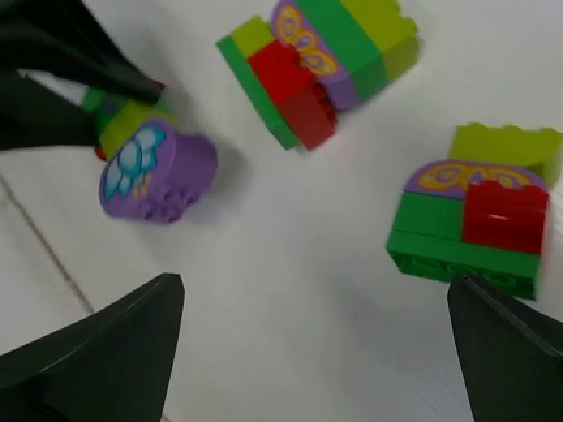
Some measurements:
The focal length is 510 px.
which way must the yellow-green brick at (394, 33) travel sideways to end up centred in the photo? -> left
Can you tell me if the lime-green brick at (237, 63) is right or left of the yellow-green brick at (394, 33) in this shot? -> left
